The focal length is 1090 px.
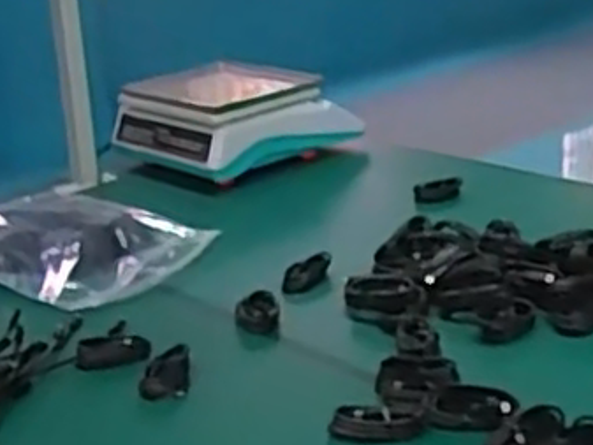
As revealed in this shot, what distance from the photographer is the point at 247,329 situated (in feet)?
3.680

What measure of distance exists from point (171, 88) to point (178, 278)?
0.533 m

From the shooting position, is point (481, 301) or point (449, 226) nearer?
point (481, 301)

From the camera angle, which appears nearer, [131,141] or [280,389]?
[280,389]

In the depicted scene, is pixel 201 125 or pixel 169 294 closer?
pixel 169 294

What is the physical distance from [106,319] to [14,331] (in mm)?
105

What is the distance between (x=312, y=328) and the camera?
1.118 meters

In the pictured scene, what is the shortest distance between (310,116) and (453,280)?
1.753 feet

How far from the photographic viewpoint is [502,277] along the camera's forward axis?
43.79 inches

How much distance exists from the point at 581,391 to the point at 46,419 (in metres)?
0.476

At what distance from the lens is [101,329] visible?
112.4 centimetres

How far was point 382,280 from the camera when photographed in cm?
114.8

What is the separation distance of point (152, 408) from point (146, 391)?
0.082ft

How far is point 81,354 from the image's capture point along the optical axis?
1056 millimetres

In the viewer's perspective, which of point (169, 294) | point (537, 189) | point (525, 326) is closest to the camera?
point (525, 326)

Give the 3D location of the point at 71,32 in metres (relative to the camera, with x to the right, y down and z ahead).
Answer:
(-0.319, -0.269, 1.524)

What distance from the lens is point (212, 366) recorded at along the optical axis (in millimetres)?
1055

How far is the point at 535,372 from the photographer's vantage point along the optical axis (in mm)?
1013

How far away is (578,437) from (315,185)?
76.9cm

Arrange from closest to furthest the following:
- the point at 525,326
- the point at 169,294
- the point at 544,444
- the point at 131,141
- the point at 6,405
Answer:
the point at 544,444 < the point at 6,405 < the point at 525,326 < the point at 169,294 < the point at 131,141

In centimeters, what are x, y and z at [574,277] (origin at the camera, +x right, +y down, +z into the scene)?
(27.9, 5.5, 110.8)

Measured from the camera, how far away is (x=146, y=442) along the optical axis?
0.927 metres

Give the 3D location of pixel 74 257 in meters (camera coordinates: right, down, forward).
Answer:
(-0.260, 0.041, 1.267)
